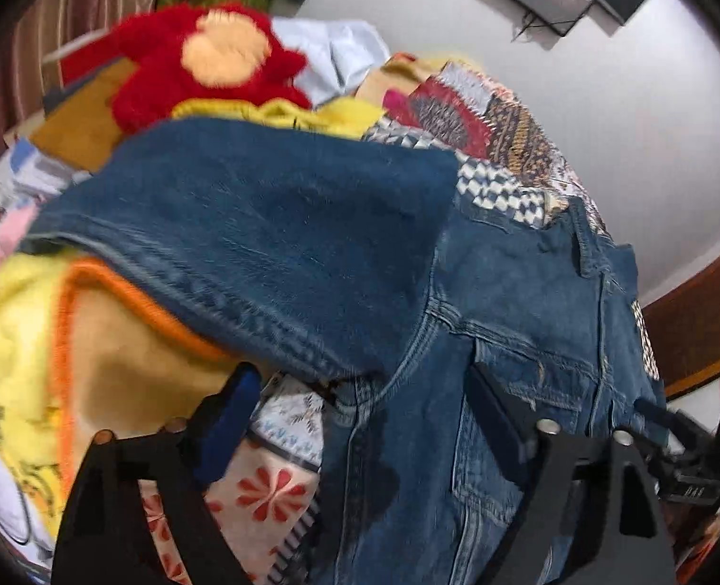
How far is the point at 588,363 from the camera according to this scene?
21.1 centimetres

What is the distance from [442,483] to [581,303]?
0.235 metres

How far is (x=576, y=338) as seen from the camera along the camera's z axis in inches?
8.70

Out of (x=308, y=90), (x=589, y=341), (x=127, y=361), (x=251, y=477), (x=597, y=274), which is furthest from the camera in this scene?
(x=308, y=90)

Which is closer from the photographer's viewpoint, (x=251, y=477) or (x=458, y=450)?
(x=251, y=477)

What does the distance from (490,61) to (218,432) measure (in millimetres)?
1523

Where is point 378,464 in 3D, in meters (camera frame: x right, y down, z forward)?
(0.011, 0.104, 0.154)

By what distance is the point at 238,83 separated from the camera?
10.01 inches

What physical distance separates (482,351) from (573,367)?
10.4 centimetres

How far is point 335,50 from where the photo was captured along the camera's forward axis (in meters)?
0.518

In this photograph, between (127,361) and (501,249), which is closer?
(127,361)

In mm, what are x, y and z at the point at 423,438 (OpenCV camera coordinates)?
(40, 94, 168)

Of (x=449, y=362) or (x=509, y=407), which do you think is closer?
(x=509, y=407)

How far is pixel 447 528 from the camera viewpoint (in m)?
0.132

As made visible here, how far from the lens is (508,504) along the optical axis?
0.147m

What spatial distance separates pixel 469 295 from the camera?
0.724 feet

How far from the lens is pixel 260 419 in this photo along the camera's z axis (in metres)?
0.149

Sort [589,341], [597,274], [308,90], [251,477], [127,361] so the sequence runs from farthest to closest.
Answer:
[308,90] > [597,274] > [589,341] > [251,477] > [127,361]

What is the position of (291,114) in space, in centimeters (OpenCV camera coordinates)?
(-8.4, -21.7, 30.0)

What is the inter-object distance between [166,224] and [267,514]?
0.162m

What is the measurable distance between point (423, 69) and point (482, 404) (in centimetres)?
56.1

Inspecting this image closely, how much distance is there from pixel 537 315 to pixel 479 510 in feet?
0.568

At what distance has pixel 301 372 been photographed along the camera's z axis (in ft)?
0.358
